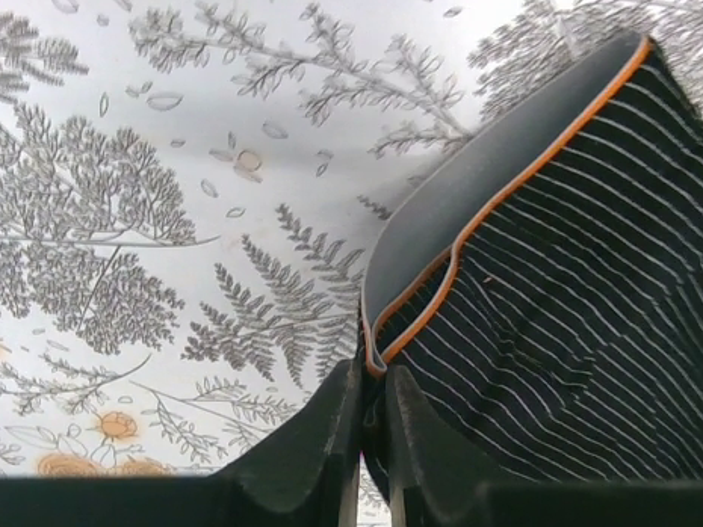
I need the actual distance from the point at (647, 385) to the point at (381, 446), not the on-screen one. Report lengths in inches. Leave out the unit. 4.5
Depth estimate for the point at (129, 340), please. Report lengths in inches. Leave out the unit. 10.1
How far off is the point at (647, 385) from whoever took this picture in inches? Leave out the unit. 7.9
